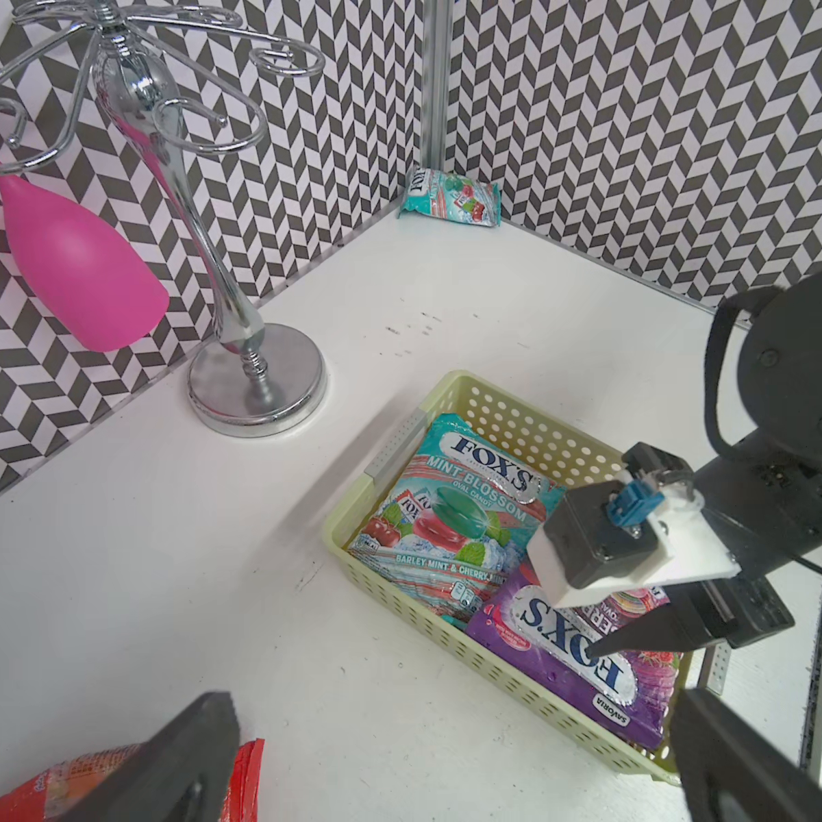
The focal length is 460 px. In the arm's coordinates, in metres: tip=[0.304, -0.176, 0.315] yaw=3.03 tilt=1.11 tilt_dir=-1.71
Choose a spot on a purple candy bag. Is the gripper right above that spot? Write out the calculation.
Purple candy bag: pixel (618, 689)
Spot straight below the gripper: (412, 777)
Error right in the picture ≈ 0.141 m
Error up in the picture ≈ 0.044 m
Picture right, in the arm's axes = (cos(yaw), sin(yaw)) = (cos(3.03), sin(3.03)) = (-0.994, 0.111)
Picture up, in the arm's axes = (-sin(yaw), cos(yaw)) = (-0.111, -0.994)
Move = error right · picture right + error up · picture up = 0.141 · (-0.994, 0.111) + 0.044 · (-0.111, -0.994) = (-0.145, -0.028) m
Goal = tip + move = (0.304, -0.176) + (-0.145, -0.028) = (0.159, -0.204) m
Distance to move = √((-0.145)² + (-0.028)²) = 0.148 m
Lined up (within 0.02 m)? 0.148 ≥ 0.02, so no
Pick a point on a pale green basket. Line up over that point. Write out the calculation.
Pale green basket: pixel (527, 432)
Spot straight below the gripper: (412, 777)
Error right in the picture ≈ 0.108 m
Error up in the picture ≈ 0.253 m
Picture right, in the arm's axes = (cos(yaw), sin(yaw)) = (cos(3.03), sin(3.03)) = (-0.994, 0.111)
Picture up, in the arm's axes = (-sin(yaw), cos(yaw)) = (-0.111, -0.994)
Move = error right · picture right + error up · picture up = 0.108 · (-0.994, 0.111) + 0.253 · (-0.111, -0.994) = (-0.135, -0.239) m
Goal = tip + move = (0.304, -0.176) + (-0.135, -0.239) = (0.169, -0.415) m
Distance to move = √((-0.135)² + (-0.239)²) = 0.274 m
Lined up before moving (within 0.02 m)? 0.274 ≥ 0.02, so no
